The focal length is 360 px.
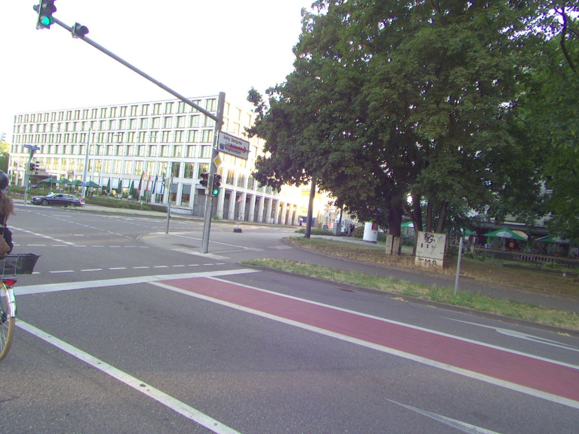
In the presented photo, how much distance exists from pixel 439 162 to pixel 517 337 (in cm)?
737

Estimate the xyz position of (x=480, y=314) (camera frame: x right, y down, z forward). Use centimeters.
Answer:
(467, 231, 902)

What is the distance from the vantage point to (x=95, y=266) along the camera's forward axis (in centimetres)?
844

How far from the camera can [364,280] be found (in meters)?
11.6

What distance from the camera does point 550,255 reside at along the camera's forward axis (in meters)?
39.6

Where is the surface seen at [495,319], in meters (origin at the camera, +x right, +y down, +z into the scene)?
(4.95, 2.37, 8.85)

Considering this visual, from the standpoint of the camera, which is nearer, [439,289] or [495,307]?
[495,307]

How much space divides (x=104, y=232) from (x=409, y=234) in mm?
41930

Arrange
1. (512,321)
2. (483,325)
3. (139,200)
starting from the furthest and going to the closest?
(139,200) → (512,321) → (483,325)

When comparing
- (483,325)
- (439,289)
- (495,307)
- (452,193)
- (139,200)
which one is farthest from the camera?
(139,200)

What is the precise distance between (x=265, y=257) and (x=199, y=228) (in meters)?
16.6

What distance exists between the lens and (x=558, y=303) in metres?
12.0

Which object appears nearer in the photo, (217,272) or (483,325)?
(483,325)

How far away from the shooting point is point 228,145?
47.4ft

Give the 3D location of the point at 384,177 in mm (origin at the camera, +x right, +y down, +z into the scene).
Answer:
(4826, -1959, 18651)

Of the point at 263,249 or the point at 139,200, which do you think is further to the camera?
the point at 139,200

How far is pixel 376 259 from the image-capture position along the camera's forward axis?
17.3 m

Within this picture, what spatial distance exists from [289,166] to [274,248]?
13.9 ft

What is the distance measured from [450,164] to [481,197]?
6.92ft

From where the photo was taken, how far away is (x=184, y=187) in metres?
71.1

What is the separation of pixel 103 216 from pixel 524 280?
85.5 feet

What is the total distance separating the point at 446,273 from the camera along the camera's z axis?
15069 millimetres

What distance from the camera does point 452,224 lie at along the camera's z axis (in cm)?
3694
